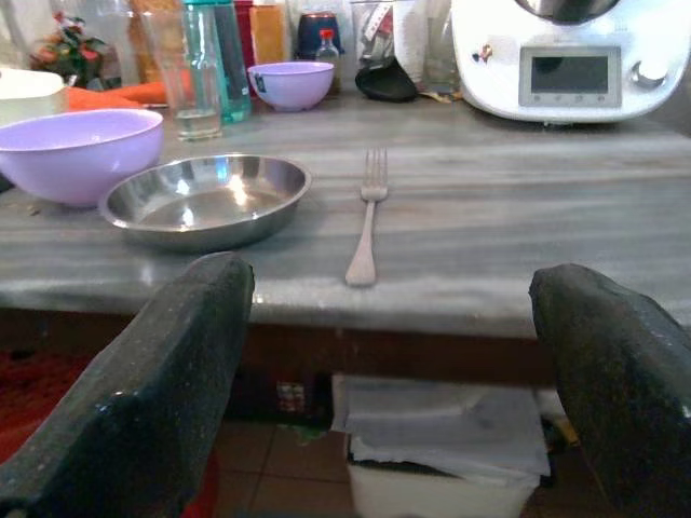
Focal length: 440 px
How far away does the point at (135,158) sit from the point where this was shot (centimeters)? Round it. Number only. 36
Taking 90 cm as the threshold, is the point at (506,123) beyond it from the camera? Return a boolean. false
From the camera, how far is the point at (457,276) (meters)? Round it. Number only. 0.28
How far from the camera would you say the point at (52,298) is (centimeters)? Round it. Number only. 28
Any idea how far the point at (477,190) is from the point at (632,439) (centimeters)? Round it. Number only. 35
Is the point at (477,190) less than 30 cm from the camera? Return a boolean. false
